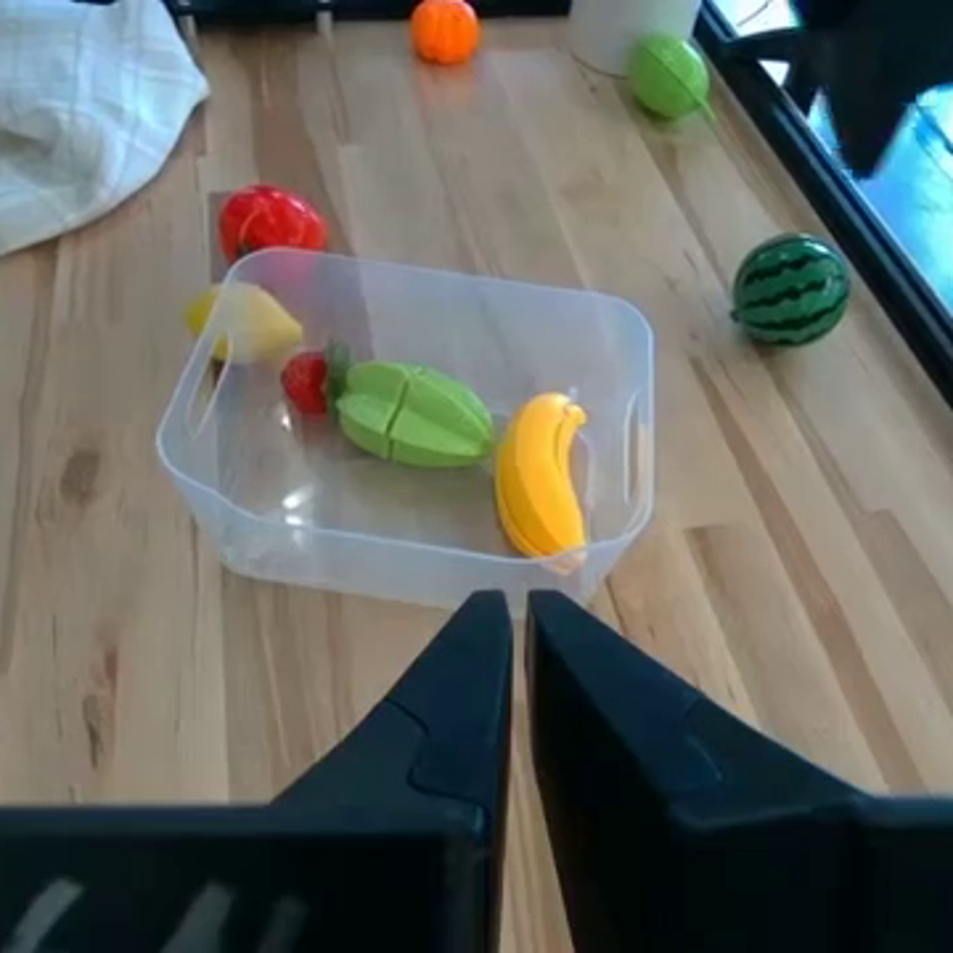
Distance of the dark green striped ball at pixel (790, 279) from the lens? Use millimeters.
478 millimeters
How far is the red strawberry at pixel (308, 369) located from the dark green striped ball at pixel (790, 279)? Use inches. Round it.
11 inches
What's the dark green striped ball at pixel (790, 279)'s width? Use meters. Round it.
0.06 meters
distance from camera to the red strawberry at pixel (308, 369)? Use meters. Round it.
0.45 meters
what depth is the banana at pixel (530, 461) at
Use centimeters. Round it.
41 centimeters
